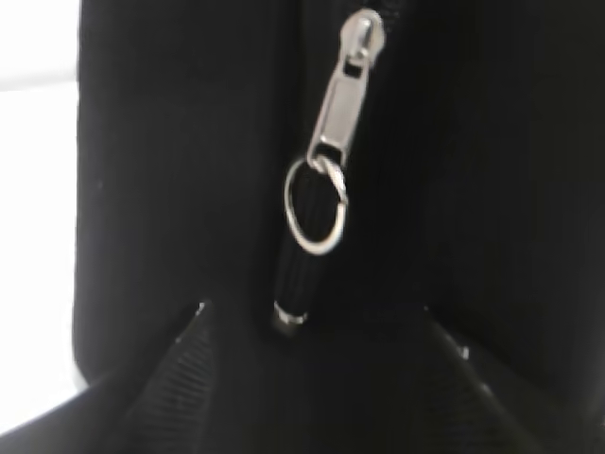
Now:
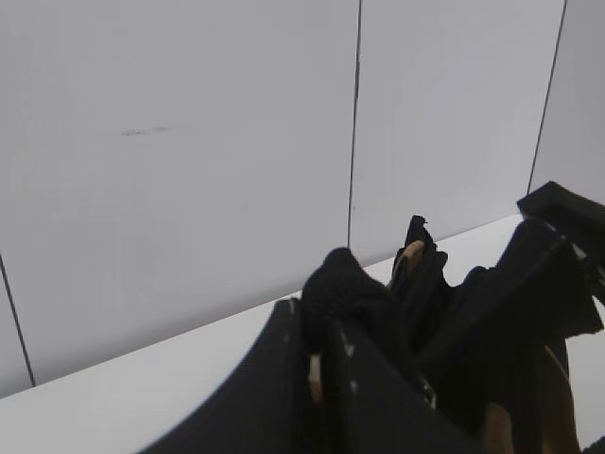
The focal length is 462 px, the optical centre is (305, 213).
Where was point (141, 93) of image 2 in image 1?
out of view
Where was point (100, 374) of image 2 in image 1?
out of view
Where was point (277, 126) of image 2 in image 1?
out of view
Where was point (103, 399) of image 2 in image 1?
out of view
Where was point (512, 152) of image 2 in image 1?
out of view
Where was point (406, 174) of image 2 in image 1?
out of view
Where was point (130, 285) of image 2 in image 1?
out of view
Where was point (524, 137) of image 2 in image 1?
out of view
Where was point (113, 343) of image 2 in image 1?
out of view
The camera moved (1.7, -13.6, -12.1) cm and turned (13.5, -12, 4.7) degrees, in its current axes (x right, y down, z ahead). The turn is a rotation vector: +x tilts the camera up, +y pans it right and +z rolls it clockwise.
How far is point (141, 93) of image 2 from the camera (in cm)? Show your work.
Match in image 1: out of view, so can't triangulate
Depth ≈ 41.1 cm
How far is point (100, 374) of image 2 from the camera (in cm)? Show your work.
Match in image 1: out of view, so can't triangulate
Depth ≈ 44.7 cm
